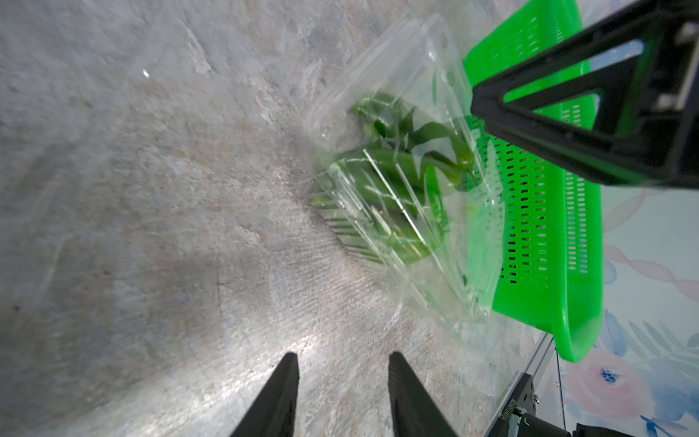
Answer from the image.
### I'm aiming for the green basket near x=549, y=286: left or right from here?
Right.

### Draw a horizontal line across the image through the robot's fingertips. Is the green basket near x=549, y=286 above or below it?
Above.

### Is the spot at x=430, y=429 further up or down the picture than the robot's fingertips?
Down.

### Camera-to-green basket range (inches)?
8.2 inches.

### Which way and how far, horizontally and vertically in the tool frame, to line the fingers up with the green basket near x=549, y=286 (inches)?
Right by 6.9 inches; down by 2.0 inches.

